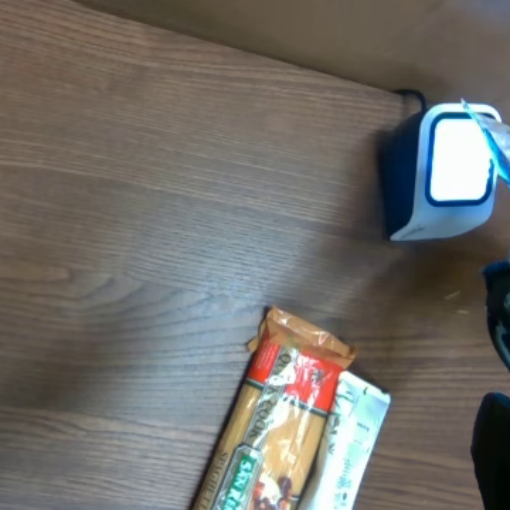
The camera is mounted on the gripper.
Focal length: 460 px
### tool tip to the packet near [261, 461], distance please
roughly 0.338 m

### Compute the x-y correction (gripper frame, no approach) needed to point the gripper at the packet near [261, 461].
right 0.032 m, down 0.263 m

